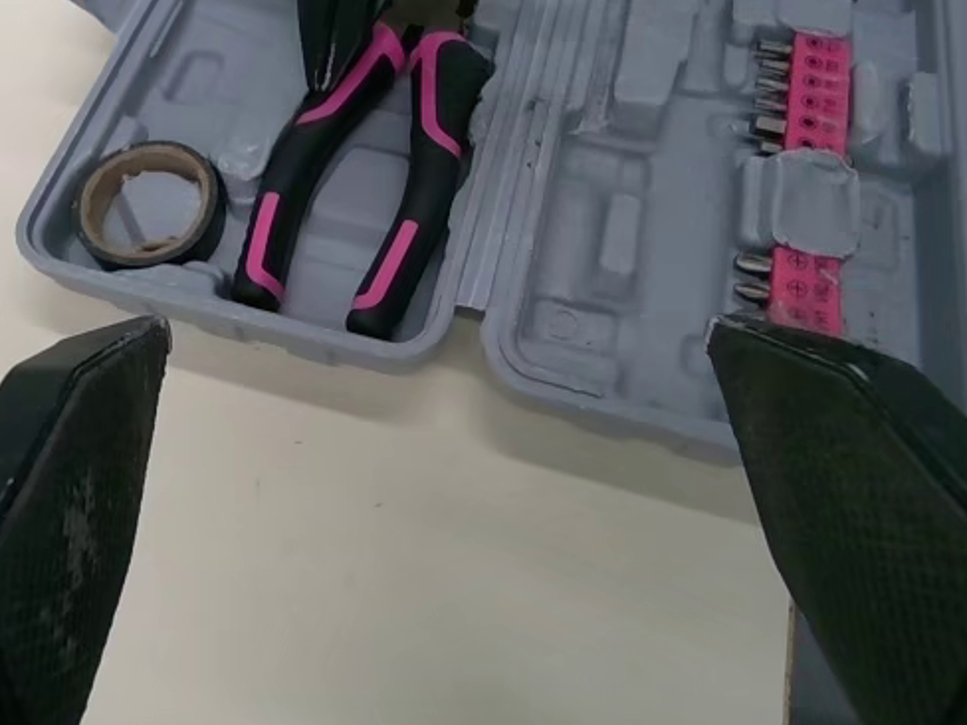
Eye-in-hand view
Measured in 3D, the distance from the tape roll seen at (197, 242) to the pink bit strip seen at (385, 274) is 2.1 inches.
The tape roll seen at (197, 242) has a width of 1.6 inches.
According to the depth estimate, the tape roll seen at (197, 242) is 8.2 inches from the camera.
